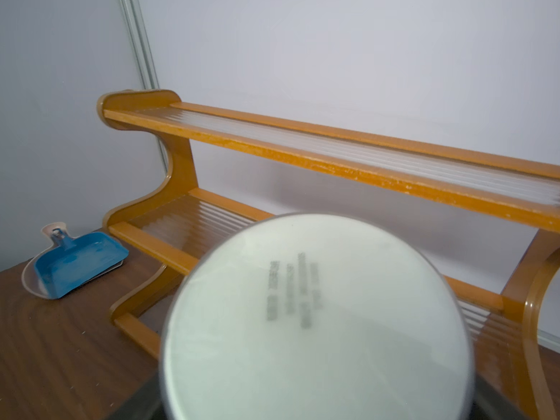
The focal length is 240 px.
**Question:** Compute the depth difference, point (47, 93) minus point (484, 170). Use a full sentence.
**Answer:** The difference in camera distance, point (47, 93) minus point (484, 170), is 15.4 inches.

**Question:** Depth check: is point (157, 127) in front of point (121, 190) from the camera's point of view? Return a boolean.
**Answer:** True

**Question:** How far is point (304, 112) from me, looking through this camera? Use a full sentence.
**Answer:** In camera coordinates, point (304, 112) has a depth of 18.4 inches.

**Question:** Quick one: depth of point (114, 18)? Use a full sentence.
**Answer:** The image puts point (114, 18) at a depth of 23.6 inches.

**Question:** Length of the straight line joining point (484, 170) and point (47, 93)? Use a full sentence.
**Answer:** The distance from point (484, 170) to point (47, 93) is 30.1 inches.

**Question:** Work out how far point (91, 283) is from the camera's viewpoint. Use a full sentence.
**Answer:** The distance between the lens and point (91, 283) is 19.9 inches.

